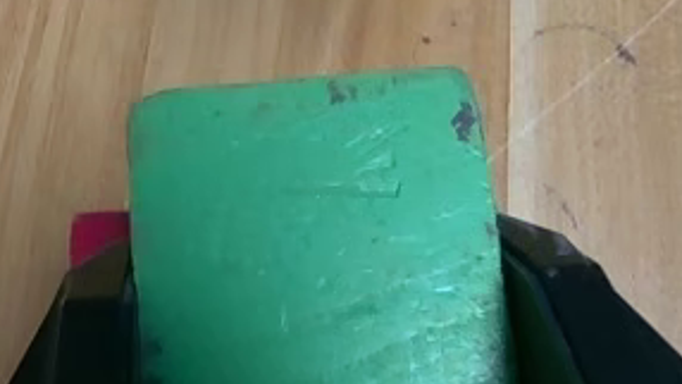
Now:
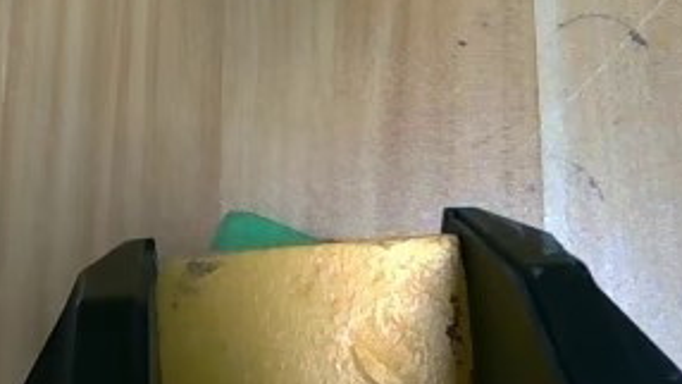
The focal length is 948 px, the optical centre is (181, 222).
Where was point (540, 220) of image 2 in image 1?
hidden
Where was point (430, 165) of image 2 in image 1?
hidden
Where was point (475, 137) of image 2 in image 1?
hidden
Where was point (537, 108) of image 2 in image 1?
[507, 118]
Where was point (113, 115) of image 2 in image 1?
[19, 78]
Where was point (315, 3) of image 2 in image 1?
out of view
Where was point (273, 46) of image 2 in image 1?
[211, 22]
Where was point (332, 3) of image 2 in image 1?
out of view
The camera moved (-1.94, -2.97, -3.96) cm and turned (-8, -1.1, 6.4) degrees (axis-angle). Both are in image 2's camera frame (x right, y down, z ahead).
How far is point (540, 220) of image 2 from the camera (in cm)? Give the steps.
Match in image 1: hidden, so can't triangulate
Depth: about 23.1 cm
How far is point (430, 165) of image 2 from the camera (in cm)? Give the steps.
Match in image 1: hidden, so can't triangulate
Depth: about 23.6 cm
